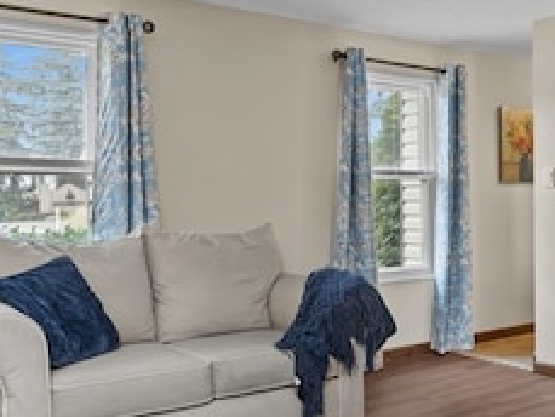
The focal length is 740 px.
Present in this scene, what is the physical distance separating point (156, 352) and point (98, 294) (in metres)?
0.41

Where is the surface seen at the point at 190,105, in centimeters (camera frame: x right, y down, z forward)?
(-48, -59, 439)

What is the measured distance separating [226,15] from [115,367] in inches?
93.6

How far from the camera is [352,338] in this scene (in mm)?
3268

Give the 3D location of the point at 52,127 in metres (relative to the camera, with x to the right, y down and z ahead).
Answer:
(-1.16, -0.42, 4.10)

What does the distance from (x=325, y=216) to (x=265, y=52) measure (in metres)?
1.12

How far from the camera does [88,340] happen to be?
3.11m

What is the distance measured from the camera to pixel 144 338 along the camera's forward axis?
11.3 ft

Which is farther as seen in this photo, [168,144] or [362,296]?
[168,144]

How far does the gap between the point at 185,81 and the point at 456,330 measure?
2.61 meters

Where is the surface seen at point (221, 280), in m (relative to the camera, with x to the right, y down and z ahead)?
(-0.25, 0.35, 3.64)

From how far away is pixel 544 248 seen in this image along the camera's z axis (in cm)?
460

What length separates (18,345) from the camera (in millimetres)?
2758

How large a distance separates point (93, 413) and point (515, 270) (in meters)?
3.93

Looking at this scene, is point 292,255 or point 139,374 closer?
point 139,374

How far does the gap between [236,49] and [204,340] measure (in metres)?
1.92

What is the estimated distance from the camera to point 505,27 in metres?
4.82

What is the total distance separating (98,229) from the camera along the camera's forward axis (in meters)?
4.11

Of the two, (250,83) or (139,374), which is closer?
(139,374)

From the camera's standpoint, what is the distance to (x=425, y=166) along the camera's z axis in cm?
544

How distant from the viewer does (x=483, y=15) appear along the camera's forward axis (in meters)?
4.53
